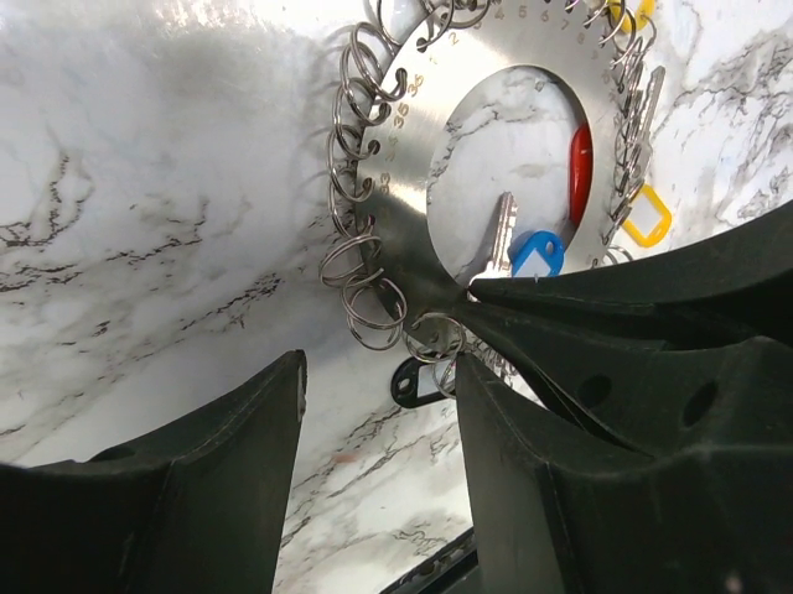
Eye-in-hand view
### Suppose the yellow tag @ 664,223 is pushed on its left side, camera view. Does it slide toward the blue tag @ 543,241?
No.

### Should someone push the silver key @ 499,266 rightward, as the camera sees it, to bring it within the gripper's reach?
No.

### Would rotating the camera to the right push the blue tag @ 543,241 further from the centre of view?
No.

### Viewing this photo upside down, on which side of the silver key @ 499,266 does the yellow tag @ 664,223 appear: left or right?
Left.

